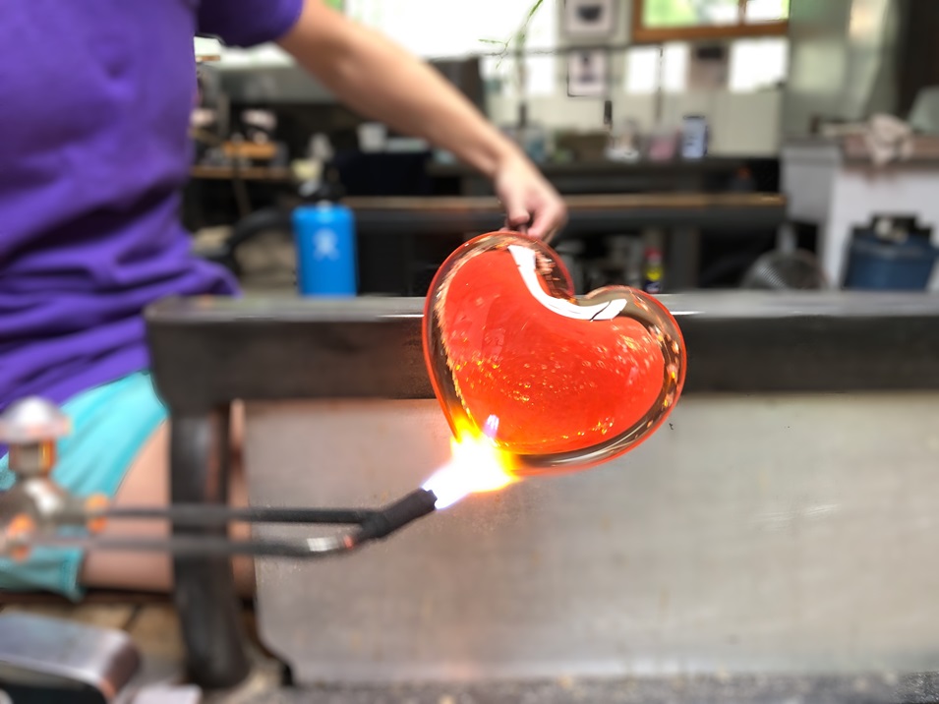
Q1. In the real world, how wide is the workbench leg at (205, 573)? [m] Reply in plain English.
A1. The physical width of the workbench leg at (205, 573) comes out to 0.047 m.

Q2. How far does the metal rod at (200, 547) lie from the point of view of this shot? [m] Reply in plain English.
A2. The distance between the lens and the metal rod at (200, 547) is 0.471 m.

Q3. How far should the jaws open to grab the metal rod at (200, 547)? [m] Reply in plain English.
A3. The physical width of the metal rod at (200, 547) comes out to 0.010 m.

